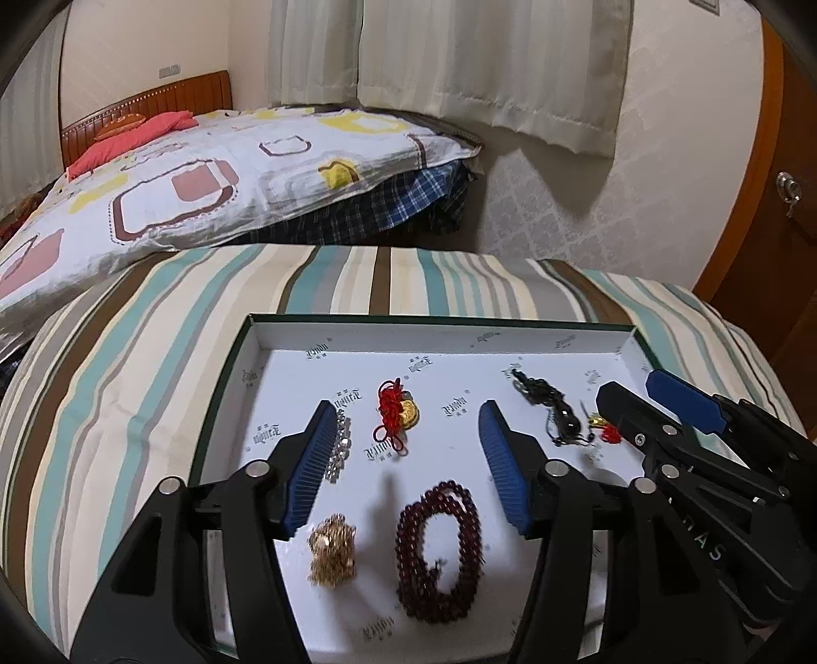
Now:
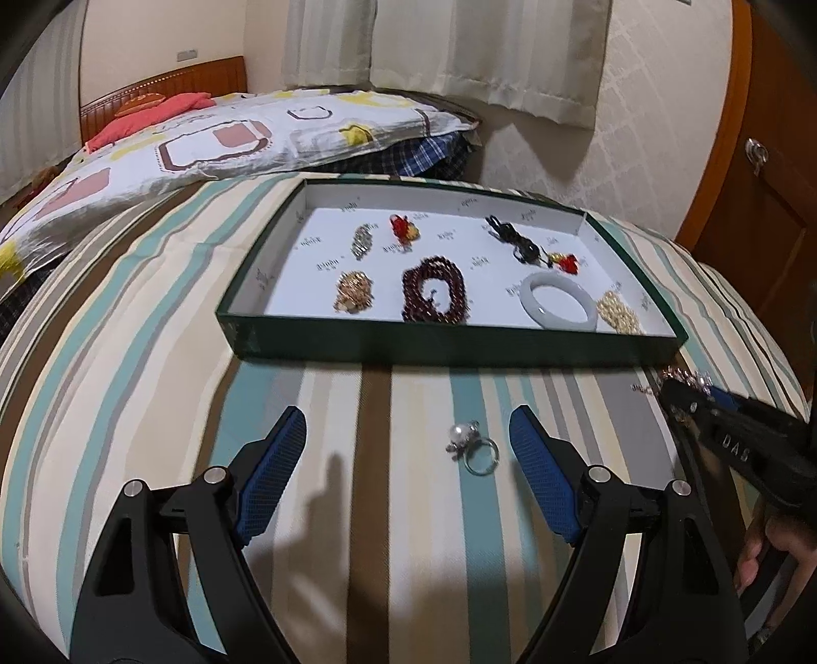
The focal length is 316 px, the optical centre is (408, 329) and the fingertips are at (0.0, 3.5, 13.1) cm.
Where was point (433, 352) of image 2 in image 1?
[435, 657]
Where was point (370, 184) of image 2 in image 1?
[345, 321]
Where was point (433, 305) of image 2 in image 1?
[437, 580]
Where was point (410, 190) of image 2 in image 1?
[407, 327]
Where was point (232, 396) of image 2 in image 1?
out of view
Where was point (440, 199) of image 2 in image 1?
[449, 335]
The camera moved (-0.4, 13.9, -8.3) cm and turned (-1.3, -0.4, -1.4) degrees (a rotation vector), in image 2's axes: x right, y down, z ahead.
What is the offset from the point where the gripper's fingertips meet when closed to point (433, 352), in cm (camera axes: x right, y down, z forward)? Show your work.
In image 1: (435, 657)
Lens distortion: too large to triangulate
Estimated depth ≈ 17.2 cm
Right of the camera = (x - centre x) * depth / focal length = (433 - 408) * 17.2 / 316 = 1.4 cm
Down from the camera = (y - centre y) * depth / focal length = (352 - 329) * 17.2 / 316 = 1.3 cm
Offset = (right, down, depth) - fingertips = (1.4, 1.3, 17.2) - (0.0, 3.5, 13.1) = (1.4, -2.2, 4.1) cm
Between the fingers? no
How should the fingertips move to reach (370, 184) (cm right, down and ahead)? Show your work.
In image 1: (345, 321)
Lens distortion: too large to triangulate
Estimated depth ≈ 30.2 cm
Right of the camera ≈ -4.0 cm
Down from the camera ≈ -15.1 cm
Offset = (right, down, depth) - fingertips = (-4.0, -15.1, 30.2) - (0.0, 3.5, 13.1) = (-4.0, -18.6, 17.1) cm
Between the fingers? no
